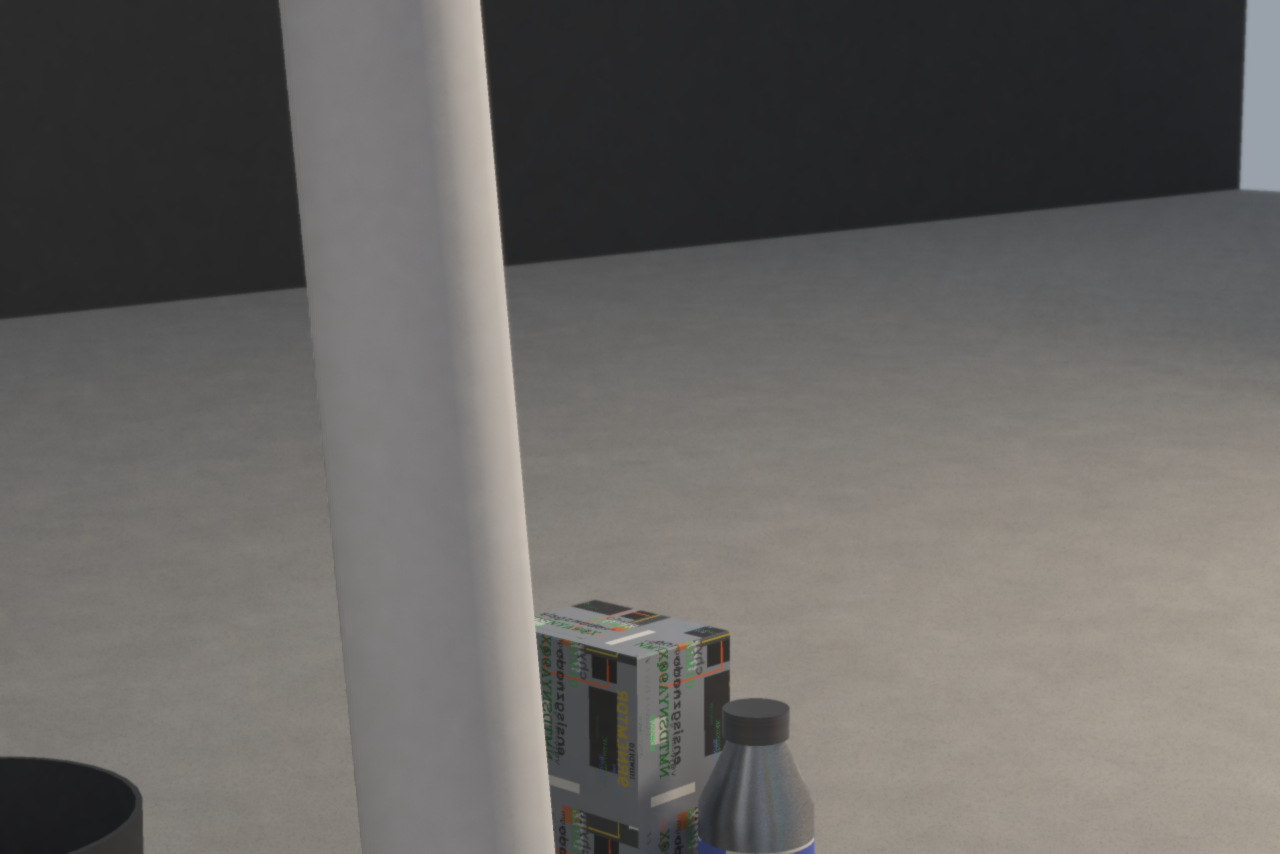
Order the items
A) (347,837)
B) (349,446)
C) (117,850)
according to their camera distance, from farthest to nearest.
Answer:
(347,837), (117,850), (349,446)

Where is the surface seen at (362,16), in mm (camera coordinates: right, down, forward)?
(-73, -108, 619)

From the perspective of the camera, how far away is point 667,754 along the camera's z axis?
3.476 ft

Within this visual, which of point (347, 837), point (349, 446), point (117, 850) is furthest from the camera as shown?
point (347, 837)

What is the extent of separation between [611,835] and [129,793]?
232 mm

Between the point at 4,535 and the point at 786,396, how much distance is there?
3.334 feet

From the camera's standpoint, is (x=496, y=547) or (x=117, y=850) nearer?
(x=496, y=547)

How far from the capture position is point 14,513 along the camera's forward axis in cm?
215.4

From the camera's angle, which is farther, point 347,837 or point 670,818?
point 347,837

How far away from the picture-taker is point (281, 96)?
12.424 ft

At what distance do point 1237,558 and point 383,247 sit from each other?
56.71 inches

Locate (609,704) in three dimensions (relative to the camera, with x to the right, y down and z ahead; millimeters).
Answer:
(-14, 124, 1053)

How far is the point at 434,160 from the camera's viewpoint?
24.67 inches

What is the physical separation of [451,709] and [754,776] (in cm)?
41.9

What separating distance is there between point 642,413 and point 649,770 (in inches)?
63.35

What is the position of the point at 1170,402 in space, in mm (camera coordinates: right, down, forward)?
(609, -28, 2696)

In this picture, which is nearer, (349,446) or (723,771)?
(349,446)

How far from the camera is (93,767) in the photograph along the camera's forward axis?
1133mm

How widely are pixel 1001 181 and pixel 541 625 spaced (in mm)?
4112

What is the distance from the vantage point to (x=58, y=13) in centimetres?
350.0

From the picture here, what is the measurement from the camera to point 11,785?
115.0 cm

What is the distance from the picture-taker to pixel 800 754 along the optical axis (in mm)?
1446

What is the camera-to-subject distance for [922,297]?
366.9 cm
